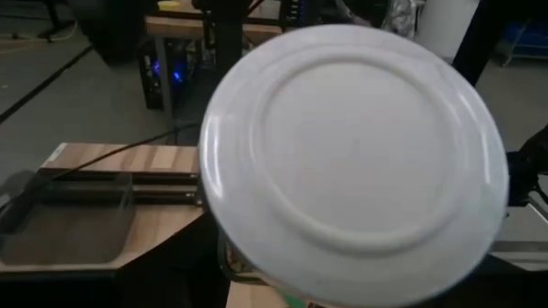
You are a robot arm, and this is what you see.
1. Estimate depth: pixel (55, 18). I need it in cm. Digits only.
433.6
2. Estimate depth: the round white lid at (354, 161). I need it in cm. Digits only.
4.1
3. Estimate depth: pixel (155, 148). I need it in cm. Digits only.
72.2
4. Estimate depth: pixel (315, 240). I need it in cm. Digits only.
3.7
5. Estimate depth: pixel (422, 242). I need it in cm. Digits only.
3.7
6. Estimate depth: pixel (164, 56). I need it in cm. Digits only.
177.5
